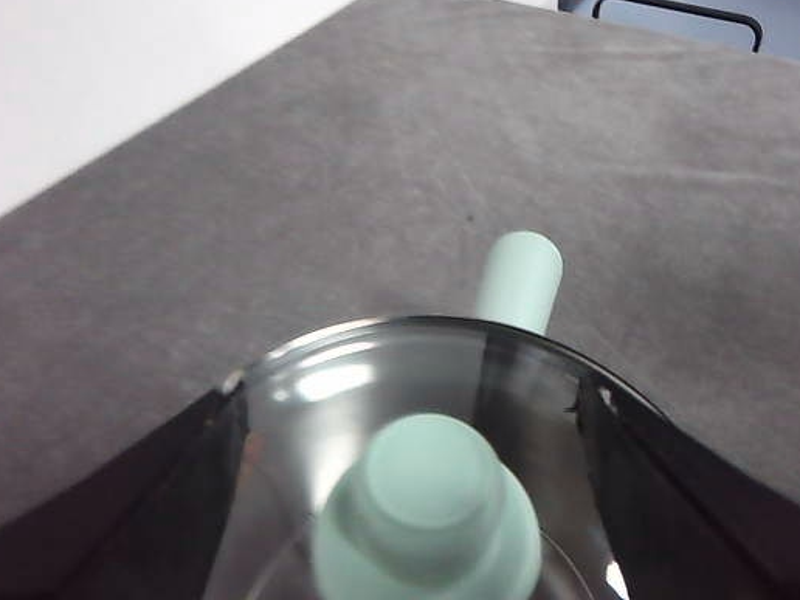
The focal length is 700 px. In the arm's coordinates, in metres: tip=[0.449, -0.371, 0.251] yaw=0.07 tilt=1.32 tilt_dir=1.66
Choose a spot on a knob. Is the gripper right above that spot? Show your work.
Knob: pixel (428, 503)
Going straight down, the gripper lands at: (429, 500)
Gap right in the image ≈ 0.000 m
Gap up in the image ≈ 0.000 m
Image right, in the arm's axes = (cos(yaw), sin(yaw)) = (cos(0.07), sin(0.07)) = (0.998, 0.070)
Image up, in the arm's axes = (-sin(yaw), cos(yaw)) = (-0.070, 0.998)
Move = gap right · image right + gap up · image up = 0.000 · (0.998, 0.070) + 0.000 · (-0.070, 0.998) = (0.000, 0.000) m
Goal = tip + move = (0.449, -0.371) + (0.000, 0.000) = (0.449, -0.371) m
Length of the move = √(0.000² + 0.000²) = 0.000 m
Lined up (within 0.02 m)? 0.000 < 0.02, so yes
